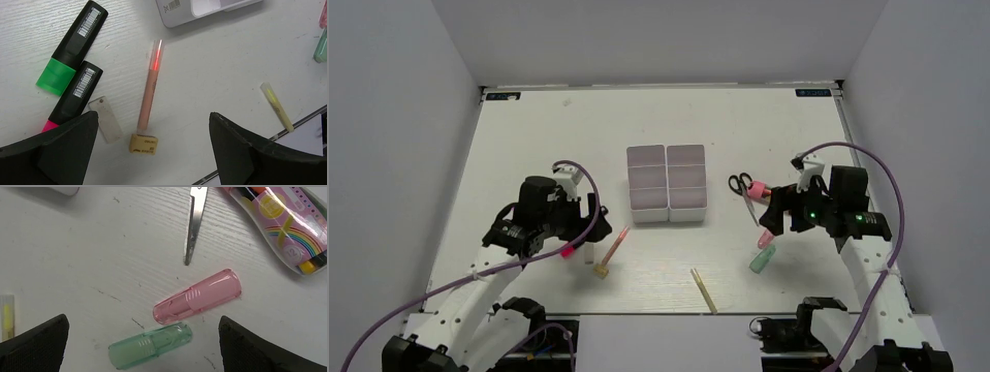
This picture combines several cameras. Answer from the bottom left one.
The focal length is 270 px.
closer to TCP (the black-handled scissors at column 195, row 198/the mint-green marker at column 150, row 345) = The mint-green marker.
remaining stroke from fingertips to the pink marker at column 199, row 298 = 7.1 cm.
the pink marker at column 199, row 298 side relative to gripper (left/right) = Right.
